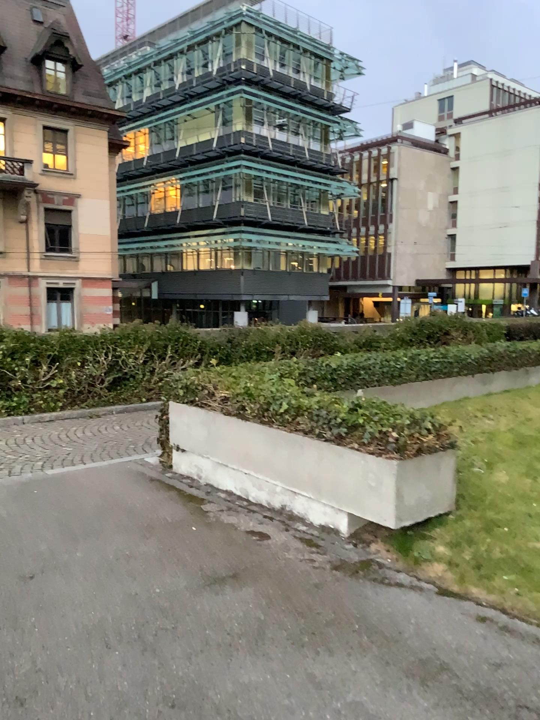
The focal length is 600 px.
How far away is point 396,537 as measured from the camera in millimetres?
3779

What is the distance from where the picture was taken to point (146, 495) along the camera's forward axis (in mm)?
4855

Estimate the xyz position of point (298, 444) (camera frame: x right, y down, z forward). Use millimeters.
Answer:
(209, 659, 4266)

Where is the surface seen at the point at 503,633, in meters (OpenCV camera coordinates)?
(1.06, 1.27, 2.71)

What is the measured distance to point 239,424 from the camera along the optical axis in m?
4.81

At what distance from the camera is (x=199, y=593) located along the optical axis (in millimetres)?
3158

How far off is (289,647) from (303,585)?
60 cm

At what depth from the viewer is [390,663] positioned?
2.49m

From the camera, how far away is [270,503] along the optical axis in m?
4.61

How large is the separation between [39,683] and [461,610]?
76.3 inches

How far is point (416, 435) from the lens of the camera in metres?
3.81

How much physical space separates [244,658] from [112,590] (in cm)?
96

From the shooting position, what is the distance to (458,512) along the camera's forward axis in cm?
400

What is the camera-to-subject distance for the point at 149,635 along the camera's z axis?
275cm

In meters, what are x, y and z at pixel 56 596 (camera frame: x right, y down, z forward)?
(-1.12, 1.28, 3.14)
